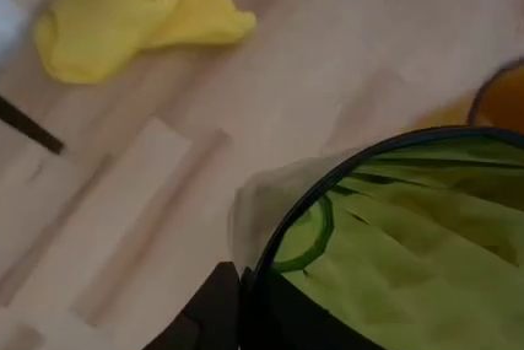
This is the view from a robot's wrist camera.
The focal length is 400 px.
What planar move lines the claw up with the yellow cloth located at <102, 25>, no forward motion? I need it in cm.
Answer: It needs 9.4 centimetres to the left and 9.0 centimetres up.
How much more must the gripper move forward for its fingers to be level with the yellow cloth located at <102, 25>? I need it in cm.
Answer: I'd say 24.8 centimetres.
